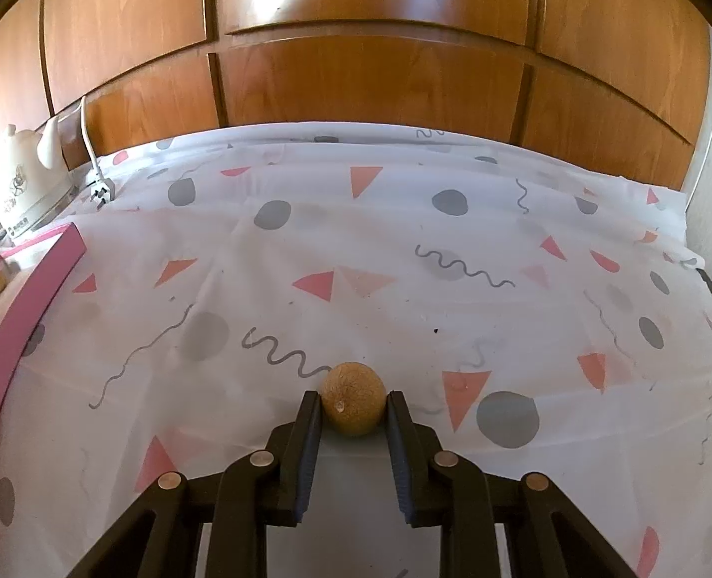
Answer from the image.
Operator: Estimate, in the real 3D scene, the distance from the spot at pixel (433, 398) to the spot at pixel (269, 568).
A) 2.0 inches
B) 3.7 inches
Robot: B
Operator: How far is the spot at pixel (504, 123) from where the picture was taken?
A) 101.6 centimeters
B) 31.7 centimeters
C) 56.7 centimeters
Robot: B
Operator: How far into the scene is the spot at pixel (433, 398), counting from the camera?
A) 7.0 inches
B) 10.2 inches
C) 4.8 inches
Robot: C
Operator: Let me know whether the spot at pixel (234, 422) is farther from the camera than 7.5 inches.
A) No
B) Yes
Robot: A
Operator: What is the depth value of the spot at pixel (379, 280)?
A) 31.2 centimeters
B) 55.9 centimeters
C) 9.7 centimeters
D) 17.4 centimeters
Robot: D
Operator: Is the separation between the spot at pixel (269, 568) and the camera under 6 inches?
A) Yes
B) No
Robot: A
